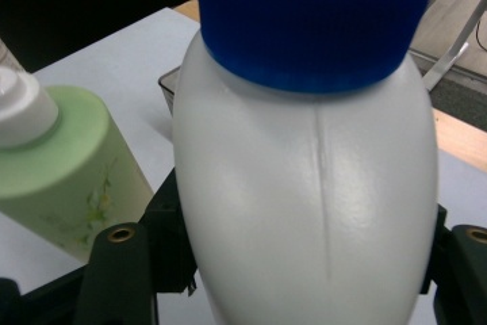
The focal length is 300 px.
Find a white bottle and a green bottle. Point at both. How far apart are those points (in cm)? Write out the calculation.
White bottle: at (307, 159), depth ≈ 6.8 cm
Green bottle: at (54, 172), depth ≈ 14.3 cm
Offset in the image plane ≈ 11.0 cm
Depth offset = 14.3 - 6.8 = 7.5 cm
Total distance = √(offset in the image plane² + depth offset²) = √(11.0² + 7.5²) = 13.3 cm
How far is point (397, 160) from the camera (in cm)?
7.1
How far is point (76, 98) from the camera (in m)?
0.17
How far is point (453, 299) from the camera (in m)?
0.07
